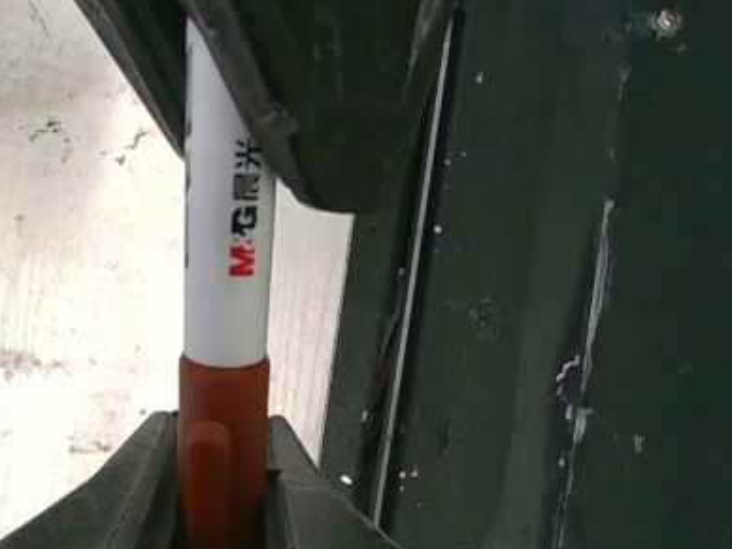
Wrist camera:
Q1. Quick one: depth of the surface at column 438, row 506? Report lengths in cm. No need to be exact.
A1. Roughly 29 cm.

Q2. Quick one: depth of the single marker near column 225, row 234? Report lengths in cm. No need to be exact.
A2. Roughly 9 cm.

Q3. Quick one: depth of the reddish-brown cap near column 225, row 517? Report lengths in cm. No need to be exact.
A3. Roughly 10 cm.

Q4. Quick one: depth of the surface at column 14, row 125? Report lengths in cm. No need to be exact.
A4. Roughly 26 cm.

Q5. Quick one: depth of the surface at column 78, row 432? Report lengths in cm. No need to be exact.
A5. Roughly 26 cm.

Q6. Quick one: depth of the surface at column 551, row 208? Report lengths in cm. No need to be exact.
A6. Roughly 31 cm.

